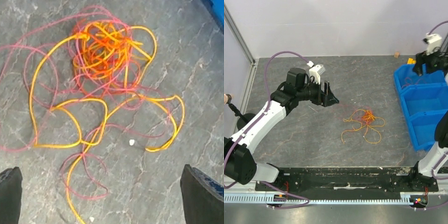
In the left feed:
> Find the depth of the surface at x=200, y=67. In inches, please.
19.3
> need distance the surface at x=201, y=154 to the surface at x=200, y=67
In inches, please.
4.6
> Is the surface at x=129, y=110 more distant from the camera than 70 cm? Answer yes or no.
no
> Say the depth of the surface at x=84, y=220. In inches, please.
14.5
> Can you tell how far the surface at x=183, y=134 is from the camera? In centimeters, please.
45.6
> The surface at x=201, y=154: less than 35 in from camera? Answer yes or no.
yes
